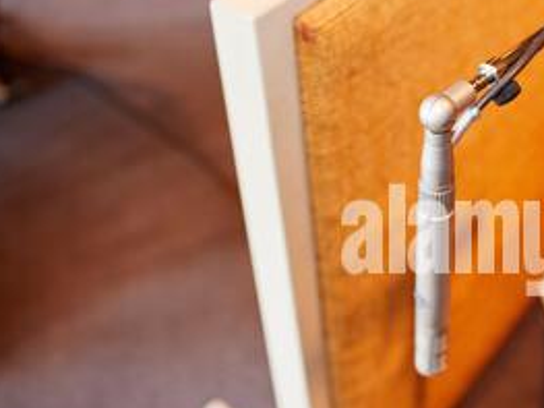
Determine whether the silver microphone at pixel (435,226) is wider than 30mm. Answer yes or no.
No

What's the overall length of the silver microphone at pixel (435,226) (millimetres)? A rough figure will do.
175mm

